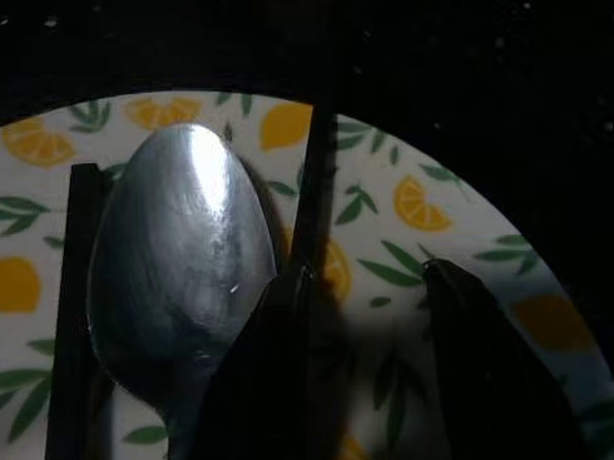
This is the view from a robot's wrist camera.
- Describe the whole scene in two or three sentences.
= A shiny metal spoon and two dark, thin sticks that look like chopsticks lie on a white plate decorated with yellow-orange citrus fruit and green leaves. The plate sits on a dark surface in dim light. Two black gripper fingers reach in from the bottom of the view.
- What's the distance from my viewpoint to the spoon at 182,241? Measure in meters. Leave out the unit.
= 0.115
- I want to know how far the spot at pixel 103,366 is from the spot at pixel 138,312. Measure in meters. Leave out the unit.
= 0.013
- What margin of depth does the spot at pixel 87,59 have over the spot at pixel 109,372? Measure in meters. Leave out the unit.
= 0.072
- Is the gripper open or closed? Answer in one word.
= Open
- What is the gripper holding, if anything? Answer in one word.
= Nothing
- Along the viewing direction, how far away is the spot at pixel 103,366? Measure in meters. Leave out the unit.
= 0.109
